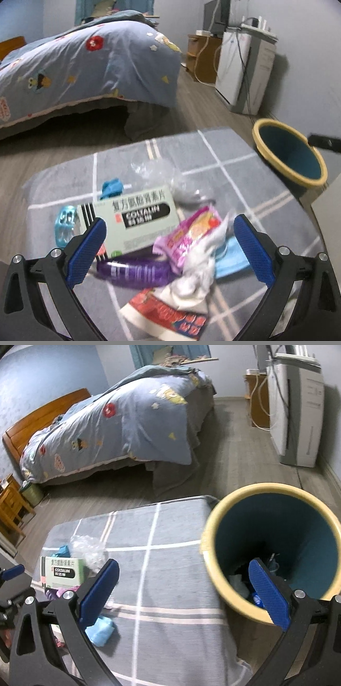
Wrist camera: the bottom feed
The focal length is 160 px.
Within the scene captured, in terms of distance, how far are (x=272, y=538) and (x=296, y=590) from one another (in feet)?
1.134

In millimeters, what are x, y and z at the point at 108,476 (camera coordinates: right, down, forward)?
(-464, -288, 1101)

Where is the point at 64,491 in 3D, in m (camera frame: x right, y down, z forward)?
(-0.952, -0.212, 1.212)

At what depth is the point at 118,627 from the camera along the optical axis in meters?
0.208

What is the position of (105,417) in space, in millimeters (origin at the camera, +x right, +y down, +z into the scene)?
(-309, -448, 603)

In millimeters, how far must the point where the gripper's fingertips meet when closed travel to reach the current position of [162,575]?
142

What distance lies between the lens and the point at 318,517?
213mm

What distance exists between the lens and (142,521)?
350 millimetres

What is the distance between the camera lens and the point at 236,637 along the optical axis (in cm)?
30.8

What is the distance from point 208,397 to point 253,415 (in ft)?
1.967

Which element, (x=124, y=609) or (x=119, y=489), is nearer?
(x=124, y=609)

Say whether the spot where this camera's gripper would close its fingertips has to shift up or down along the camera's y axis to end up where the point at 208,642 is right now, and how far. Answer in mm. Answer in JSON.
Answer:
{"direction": "down", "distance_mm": 131}

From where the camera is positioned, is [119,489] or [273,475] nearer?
[273,475]

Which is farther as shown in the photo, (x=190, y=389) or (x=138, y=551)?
(x=190, y=389)

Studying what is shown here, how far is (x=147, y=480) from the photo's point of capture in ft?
2.942

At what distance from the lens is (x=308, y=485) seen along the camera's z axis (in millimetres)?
557

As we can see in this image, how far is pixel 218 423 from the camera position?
1326 mm

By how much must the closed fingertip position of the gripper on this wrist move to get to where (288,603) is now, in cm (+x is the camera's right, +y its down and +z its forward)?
(4.3, 0.5, -7.5)

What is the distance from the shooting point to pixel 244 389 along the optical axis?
6.446 ft

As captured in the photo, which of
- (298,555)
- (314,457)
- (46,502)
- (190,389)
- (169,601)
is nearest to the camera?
(169,601)

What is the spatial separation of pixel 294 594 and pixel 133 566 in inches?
10.53

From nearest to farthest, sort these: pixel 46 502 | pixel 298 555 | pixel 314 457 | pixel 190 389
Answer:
pixel 298 555 → pixel 314 457 → pixel 190 389 → pixel 46 502

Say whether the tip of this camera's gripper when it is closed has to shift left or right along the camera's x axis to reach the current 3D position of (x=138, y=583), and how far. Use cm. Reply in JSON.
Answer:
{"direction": "left", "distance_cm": 6.8}

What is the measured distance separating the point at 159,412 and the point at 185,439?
147mm

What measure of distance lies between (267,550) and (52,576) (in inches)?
20.94

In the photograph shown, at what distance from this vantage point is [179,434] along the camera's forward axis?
54.2 cm

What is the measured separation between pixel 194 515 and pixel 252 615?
21.7 centimetres
